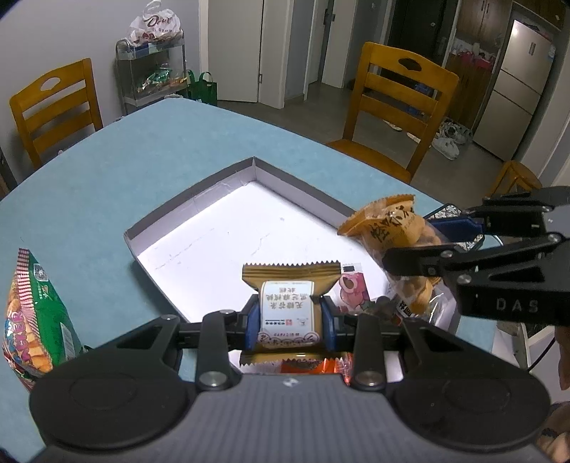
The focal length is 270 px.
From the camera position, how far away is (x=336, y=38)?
259.8 cm

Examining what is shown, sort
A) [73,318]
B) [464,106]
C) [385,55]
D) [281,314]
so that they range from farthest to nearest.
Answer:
[464,106]
[385,55]
[73,318]
[281,314]

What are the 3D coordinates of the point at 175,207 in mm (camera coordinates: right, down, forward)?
(-124, -30, 270)

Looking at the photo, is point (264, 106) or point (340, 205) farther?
point (264, 106)

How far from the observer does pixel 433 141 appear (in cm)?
208.2

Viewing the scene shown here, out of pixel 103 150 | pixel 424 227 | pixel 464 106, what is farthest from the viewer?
pixel 464 106

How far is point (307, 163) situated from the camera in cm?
38.7

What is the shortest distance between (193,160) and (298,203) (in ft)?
0.61

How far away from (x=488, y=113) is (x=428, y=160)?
131.4cm

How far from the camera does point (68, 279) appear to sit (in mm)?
221

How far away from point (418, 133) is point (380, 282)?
90.2 centimetres

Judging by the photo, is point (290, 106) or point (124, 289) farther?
point (290, 106)

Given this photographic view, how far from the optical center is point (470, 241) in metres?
0.15

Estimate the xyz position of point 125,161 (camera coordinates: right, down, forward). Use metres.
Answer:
(-0.274, -0.123, 0.371)

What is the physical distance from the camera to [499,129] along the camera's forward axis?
2.08 m

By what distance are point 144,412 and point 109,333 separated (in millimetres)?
215

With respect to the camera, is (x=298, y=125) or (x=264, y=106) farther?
(x=264, y=106)

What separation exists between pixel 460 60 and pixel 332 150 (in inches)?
123.70

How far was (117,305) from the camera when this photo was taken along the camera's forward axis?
0.702ft

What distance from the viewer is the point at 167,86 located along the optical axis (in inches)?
43.61

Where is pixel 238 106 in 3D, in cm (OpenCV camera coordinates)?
(-48.3, -125.3, 233.5)

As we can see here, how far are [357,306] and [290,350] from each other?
93 millimetres

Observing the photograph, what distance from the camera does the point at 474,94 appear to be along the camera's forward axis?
211.4 cm
